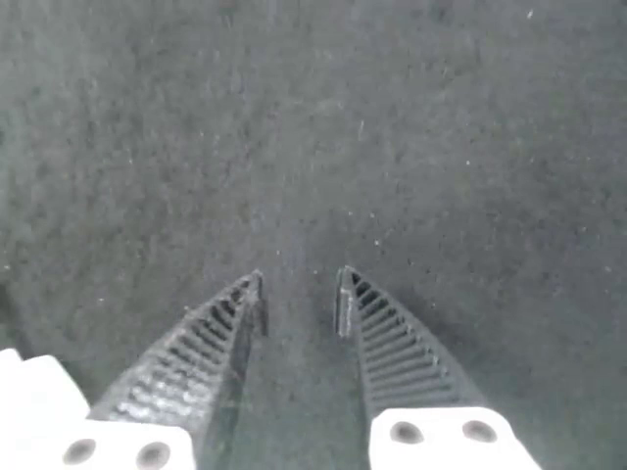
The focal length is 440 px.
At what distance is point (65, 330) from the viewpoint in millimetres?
154

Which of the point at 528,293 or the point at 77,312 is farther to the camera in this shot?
the point at 77,312

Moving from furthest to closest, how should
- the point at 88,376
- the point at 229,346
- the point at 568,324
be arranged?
the point at 88,376 > the point at 568,324 > the point at 229,346

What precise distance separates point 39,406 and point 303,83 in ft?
0.457

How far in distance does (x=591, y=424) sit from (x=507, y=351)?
0.097 ft

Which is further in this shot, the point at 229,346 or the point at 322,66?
the point at 322,66

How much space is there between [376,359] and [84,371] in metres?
0.109

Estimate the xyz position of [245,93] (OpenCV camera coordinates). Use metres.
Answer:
(-0.021, -0.045, 0.149)

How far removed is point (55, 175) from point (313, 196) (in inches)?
3.67

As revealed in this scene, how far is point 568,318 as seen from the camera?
0.418ft

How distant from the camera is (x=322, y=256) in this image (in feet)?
0.462

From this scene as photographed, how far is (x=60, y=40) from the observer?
0.162m

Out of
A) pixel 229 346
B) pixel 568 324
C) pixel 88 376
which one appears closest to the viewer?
pixel 229 346

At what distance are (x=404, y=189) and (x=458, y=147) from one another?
0.068ft

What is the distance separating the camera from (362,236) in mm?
139

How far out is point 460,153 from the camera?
0.136m

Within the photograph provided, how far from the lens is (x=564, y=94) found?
0.435 ft

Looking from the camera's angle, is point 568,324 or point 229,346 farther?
point 568,324

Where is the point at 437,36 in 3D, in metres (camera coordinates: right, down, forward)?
(0.040, -0.060, 0.140)

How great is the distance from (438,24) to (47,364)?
0.564 feet

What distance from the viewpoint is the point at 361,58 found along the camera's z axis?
14.3cm

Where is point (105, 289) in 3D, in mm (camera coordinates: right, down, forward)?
(-69, 21, 153)

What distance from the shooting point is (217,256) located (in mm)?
147
